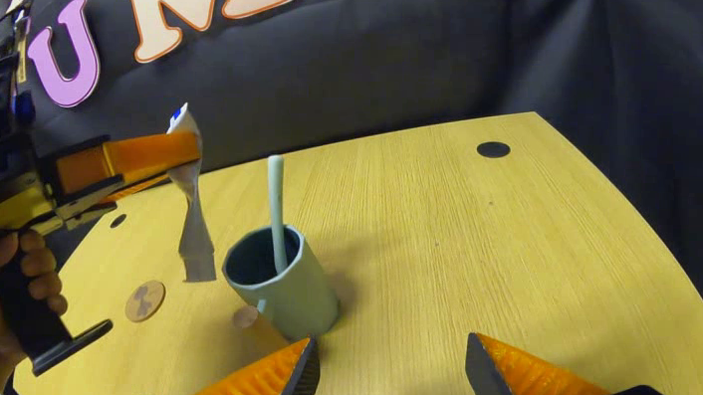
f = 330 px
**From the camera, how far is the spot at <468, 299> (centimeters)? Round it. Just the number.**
28

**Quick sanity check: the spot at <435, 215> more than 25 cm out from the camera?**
yes

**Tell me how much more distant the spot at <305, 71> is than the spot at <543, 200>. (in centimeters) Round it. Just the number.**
21

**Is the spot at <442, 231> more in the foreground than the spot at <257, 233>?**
no

